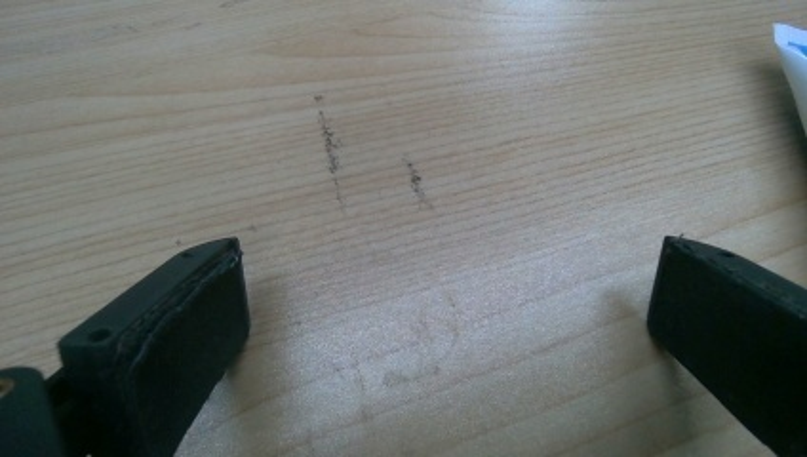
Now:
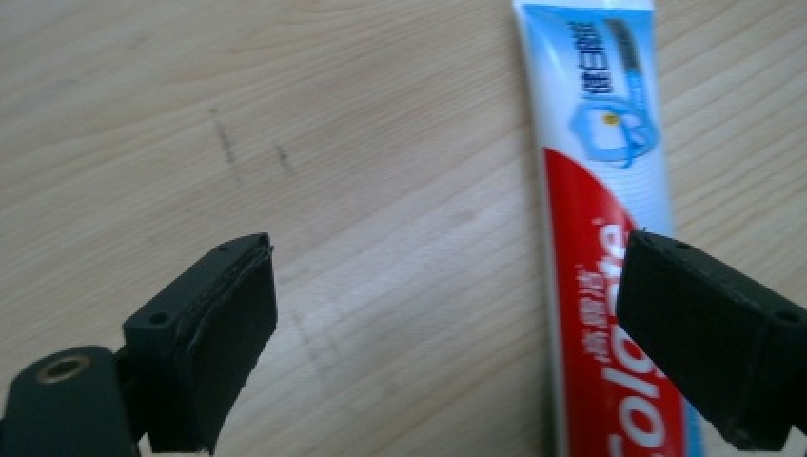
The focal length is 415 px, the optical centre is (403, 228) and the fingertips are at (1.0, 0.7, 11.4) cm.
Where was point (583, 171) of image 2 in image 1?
out of view
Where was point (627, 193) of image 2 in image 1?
out of view
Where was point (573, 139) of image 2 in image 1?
out of view
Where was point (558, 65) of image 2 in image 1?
out of view
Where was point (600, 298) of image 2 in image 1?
out of view
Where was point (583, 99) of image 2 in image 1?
out of view
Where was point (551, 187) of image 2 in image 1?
out of view
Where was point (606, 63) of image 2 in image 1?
out of view
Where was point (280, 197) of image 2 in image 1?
[404, 237]
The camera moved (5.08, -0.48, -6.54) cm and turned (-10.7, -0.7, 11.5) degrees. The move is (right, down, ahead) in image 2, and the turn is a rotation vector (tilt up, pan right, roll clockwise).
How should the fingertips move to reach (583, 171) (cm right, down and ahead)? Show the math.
In image 1: out of view, so can't triangulate
Estimated depth ≈ 13.5 cm
Right of the camera = (x - centre x) * depth / focal length = (583 - 403) * 13.5 / 415 = 5.9 cm
Down from the camera = (y - centre y) * depth / focal length = (171 - 228) * 13.5 / 415 = -1.9 cm
From the fingertips = (right, down, depth) - fingertips = (5.9, -1.9, 13.5) - (1.0, 0.7, 11.4) = (4.9, -2.6, 2.1) cm
Between the fingers? no
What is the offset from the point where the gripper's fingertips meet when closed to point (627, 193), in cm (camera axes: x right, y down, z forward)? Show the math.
In image 1: out of view, so can't triangulate
Estimated depth ≈ 13.1 cm
Right of the camera = (x - centre x) * depth / focal length = (627 - 403) * 13.1 / 415 = 7.1 cm
Down from the camera = (y - centre y) * depth / focal length = (193 - 228) * 13.1 / 415 = -1.1 cm
From the fingertips = (right, down, depth) - fingertips = (7.1, -1.1, 13.1) - (1.0, 0.7, 11.4) = (6.1, -1.8, 1.7) cm
Between the fingers? no
